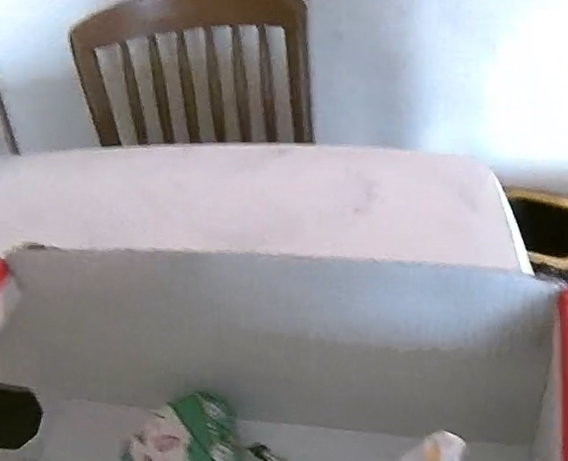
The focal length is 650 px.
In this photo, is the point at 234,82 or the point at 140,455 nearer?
the point at 140,455

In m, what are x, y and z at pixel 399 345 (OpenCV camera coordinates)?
(0.053, 0.052, 0.293)

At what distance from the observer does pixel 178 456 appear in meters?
0.286

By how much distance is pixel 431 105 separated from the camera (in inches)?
50.71

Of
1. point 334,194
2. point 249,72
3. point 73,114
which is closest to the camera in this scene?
point 334,194

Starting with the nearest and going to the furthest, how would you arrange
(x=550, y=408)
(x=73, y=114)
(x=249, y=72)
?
(x=550, y=408) < (x=249, y=72) < (x=73, y=114)

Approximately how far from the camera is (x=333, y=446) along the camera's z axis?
0.326 metres

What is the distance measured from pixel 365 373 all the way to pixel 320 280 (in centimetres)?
5.6

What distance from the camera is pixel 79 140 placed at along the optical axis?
4.790ft

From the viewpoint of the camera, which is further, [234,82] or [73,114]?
[73,114]

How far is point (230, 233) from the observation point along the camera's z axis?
1.661 feet

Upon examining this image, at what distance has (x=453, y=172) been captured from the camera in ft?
1.795

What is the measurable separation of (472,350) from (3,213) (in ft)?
1.565

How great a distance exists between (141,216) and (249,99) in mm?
729

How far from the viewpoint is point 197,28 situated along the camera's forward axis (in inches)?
45.35

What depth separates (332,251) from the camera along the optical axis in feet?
1.544

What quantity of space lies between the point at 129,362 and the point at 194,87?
97.3 cm

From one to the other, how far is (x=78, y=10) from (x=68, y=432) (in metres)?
1.138

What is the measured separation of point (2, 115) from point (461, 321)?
55.06 inches

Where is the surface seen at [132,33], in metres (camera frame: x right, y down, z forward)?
(-0.281, -0.372, 1.164)

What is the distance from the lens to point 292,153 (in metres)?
0.601

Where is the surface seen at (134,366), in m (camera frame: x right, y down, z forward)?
(-0.082, 0.072, 0.347)

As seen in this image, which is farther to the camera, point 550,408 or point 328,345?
point 328,345
